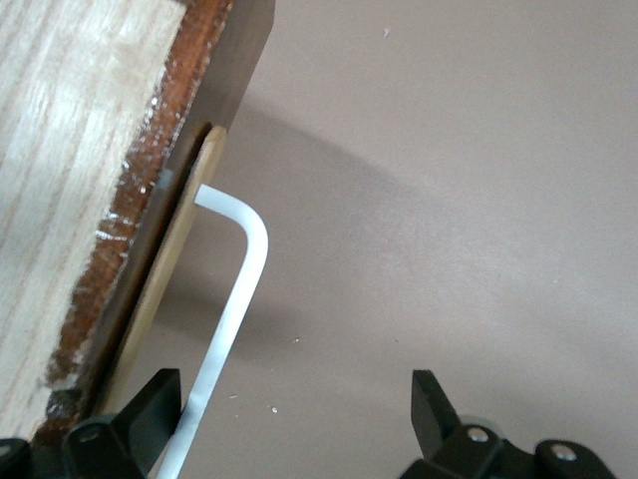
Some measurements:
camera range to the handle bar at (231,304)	135 millimeters
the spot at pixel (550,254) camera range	304 millimeters
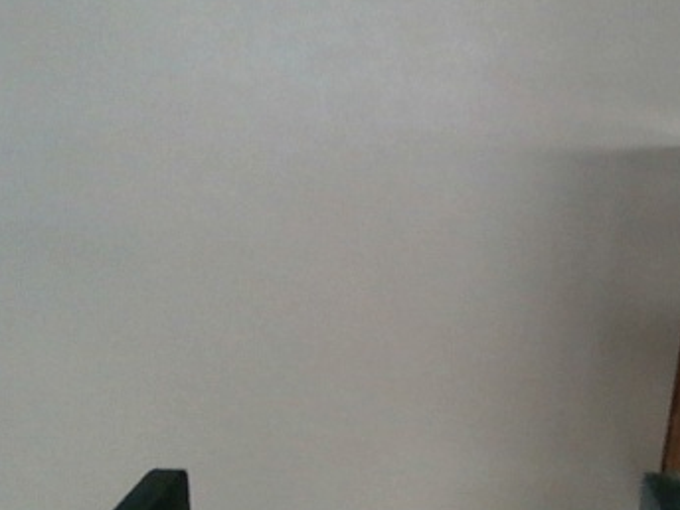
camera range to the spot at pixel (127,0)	729 millimeters
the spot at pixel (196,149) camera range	733 millimeters
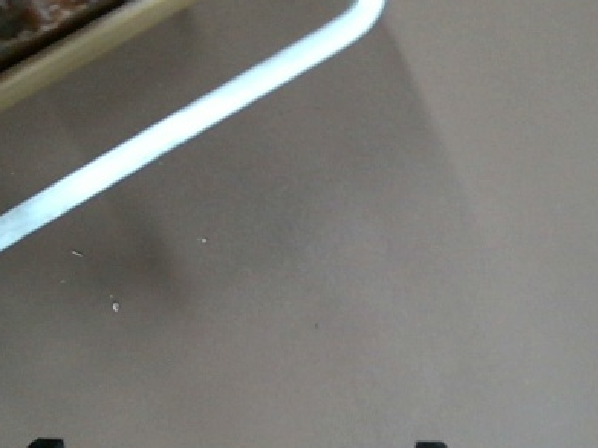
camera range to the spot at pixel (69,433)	286 millimeters
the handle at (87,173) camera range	147 millimeters
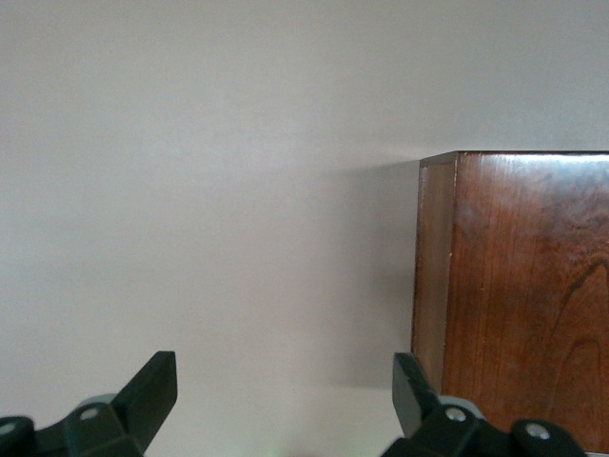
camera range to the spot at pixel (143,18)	620 millimeters
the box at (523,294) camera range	406 millimeters
